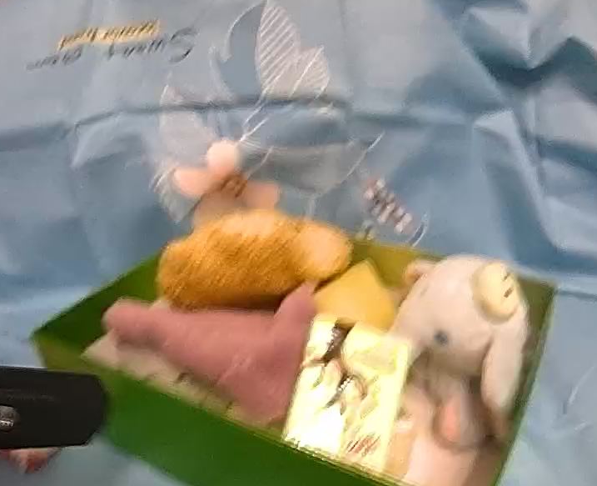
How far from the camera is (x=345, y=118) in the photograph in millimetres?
405

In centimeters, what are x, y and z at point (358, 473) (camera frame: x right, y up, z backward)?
(2.4, -8.2, -17.3)

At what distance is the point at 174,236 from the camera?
1.390ft

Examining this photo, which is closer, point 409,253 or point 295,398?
point 295,398

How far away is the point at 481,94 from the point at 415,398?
0.293 metres

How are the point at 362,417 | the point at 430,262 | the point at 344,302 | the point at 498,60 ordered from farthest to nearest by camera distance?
1. the point at 498,60
2. the point at 430,262
3. the point at 344,302
4. the point at 362,417

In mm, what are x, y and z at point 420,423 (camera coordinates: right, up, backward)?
(72, -97, -273)

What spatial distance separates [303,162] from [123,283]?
6.88 inches

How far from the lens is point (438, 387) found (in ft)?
0.915

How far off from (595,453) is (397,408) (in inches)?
6.08

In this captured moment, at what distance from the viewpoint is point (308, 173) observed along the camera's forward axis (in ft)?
1.391

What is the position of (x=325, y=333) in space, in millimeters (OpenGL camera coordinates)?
(14, -44, -253)

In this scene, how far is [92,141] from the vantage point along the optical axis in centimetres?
42.3

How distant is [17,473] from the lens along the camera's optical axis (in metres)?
0.257

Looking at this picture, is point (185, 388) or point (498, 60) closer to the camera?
point (185, 388)

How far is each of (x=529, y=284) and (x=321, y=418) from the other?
171 millimetres

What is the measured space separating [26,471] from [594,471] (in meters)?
0.356

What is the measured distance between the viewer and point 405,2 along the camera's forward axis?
0.399 meters

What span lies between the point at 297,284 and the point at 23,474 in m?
0.205

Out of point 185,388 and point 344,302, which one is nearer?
point 185,388

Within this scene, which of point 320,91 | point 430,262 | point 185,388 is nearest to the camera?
point 185,388

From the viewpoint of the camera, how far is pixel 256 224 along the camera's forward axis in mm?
276

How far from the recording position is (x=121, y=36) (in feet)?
1.430
